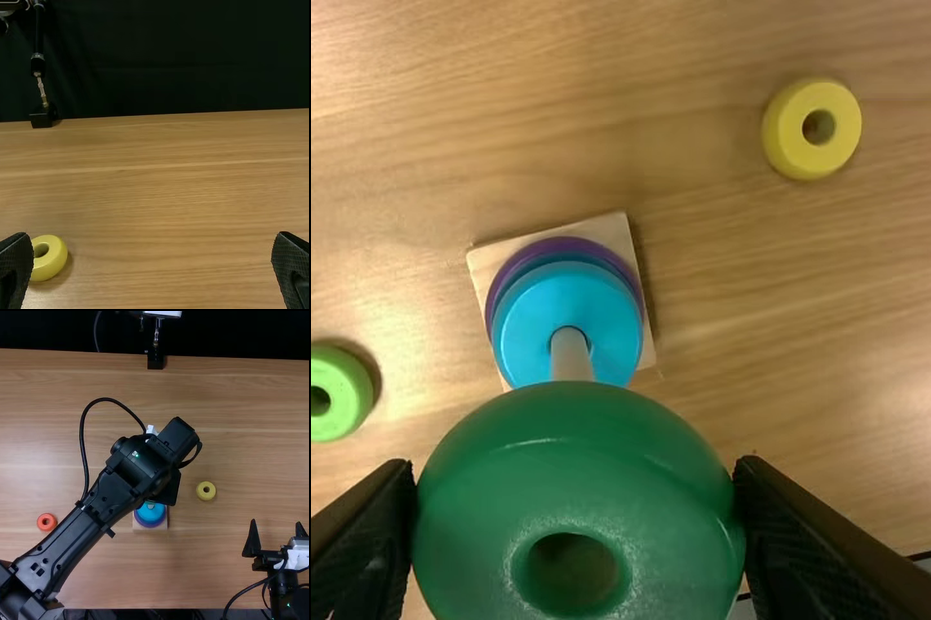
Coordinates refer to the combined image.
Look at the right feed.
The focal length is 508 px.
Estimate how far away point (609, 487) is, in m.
0.075
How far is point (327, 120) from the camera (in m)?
0.253
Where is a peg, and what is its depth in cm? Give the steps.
Location: (568, 354)
Edges: (552, 354), (588, 353)
Size in pixels = √((588 − 552)² + (354 − 353)²) = 36 px
Real size ≈ 1.3 cm
Distance = focal length × real size / size in pixels = 508 × 1.3 / 36 = 18.3 cm
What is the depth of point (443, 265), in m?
0.273
